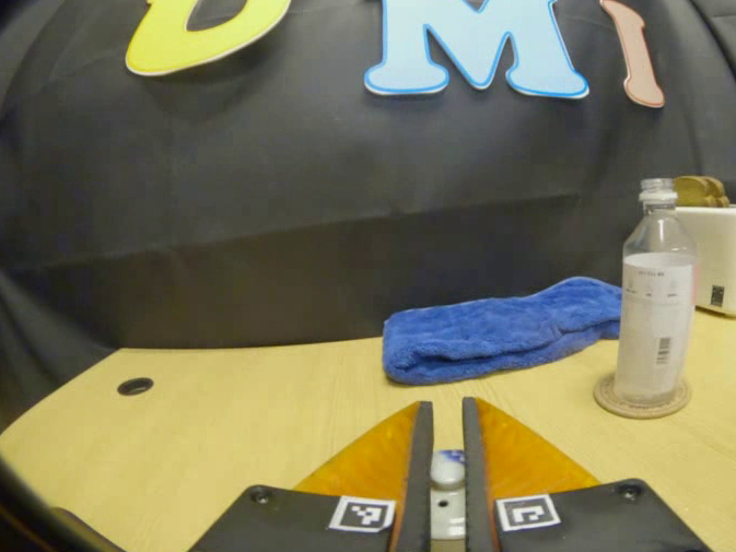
Does the bottle sit beyond the 7.4 cm mark from the camera? Answer yes or no.

Yes

